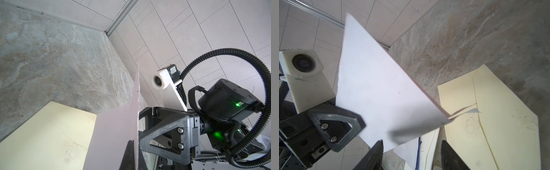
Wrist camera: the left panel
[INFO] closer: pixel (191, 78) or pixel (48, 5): pixel (48, 5)
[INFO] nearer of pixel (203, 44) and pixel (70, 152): pixel (70, 152)
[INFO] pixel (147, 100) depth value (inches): 28.4
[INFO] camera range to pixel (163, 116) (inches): 7.5
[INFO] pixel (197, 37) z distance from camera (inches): 19.8
